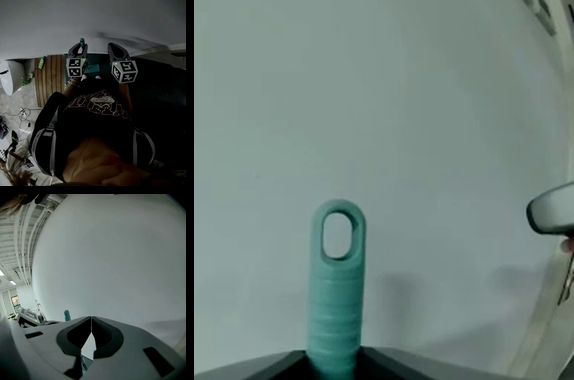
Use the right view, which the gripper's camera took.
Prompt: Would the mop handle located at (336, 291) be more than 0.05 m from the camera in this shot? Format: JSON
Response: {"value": true}

